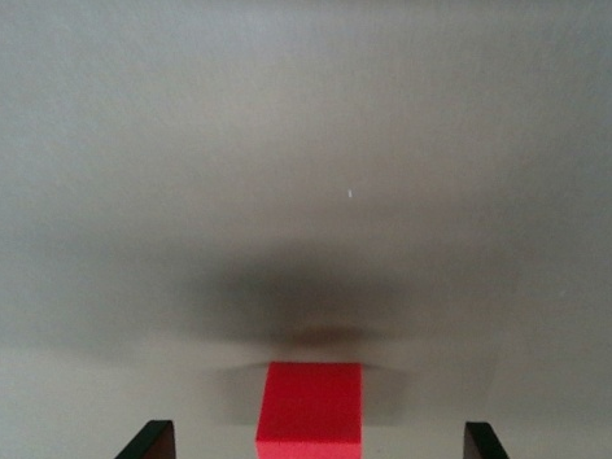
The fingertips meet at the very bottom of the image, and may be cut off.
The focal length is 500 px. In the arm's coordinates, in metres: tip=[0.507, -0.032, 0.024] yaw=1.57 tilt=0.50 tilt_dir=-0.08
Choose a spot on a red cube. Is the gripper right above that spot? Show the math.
Red cube: at (309, 437)
Spot straight below the gripper: (323, 421)
Error right in the picture ~ -0.005 m
Error up in the picture ~ -0.003 m
Picture right, in the arm's axes = (cos(yaw), sin(yaw)) = (cos(1.57), sin(1.57)) = (0.001, 1.000)
Picture up, in the arm's axes = (-sin(yaw), cos(yaw)) = (-1.000, 0.001)
Move = error right * picture right + error up * picture up = -0.005 * (0.001, 1.000) + (-0.003) * (-1.000, 0.001) = (0.003, -0.005) m
New position = tip + move = (0.507, -0.032) + (0.003, -0.005) = (0.510, -0.037) m
Length of the move = sqrt(0.003**2 + (-0.005)**2) = 0.006 m
Lined up (within 0.02 m)? 0.006 < 0.02, so yes
